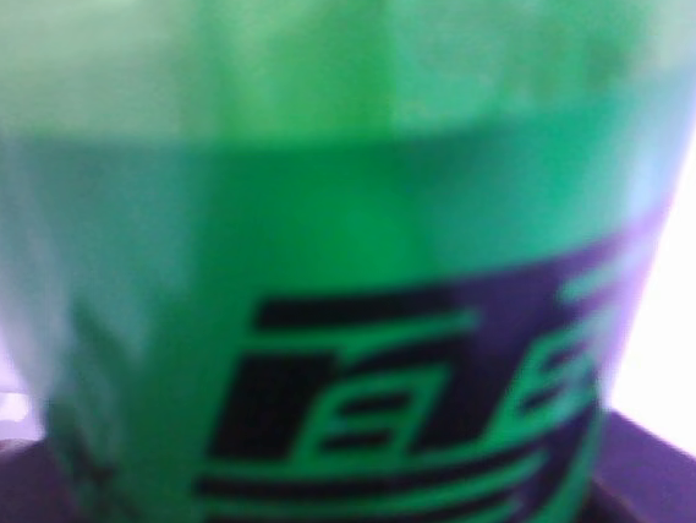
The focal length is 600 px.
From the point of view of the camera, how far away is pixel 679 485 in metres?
0.06

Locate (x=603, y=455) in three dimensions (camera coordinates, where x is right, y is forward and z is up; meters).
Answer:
(0.030, 0.071, -0.022)

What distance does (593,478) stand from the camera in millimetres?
66

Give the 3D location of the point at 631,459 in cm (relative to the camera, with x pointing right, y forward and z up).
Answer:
(3.2, 7.0, -2.2)

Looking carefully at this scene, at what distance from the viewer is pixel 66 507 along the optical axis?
0.06 m

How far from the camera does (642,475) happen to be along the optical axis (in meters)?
0.07

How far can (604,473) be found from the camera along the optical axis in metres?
0.07

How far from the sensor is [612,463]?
70 mm

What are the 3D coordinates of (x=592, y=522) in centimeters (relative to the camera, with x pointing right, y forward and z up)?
(2.3, 5.9, -2.5)

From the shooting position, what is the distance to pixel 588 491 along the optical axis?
0.209ft

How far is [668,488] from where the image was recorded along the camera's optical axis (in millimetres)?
64

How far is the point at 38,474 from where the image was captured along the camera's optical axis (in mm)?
70
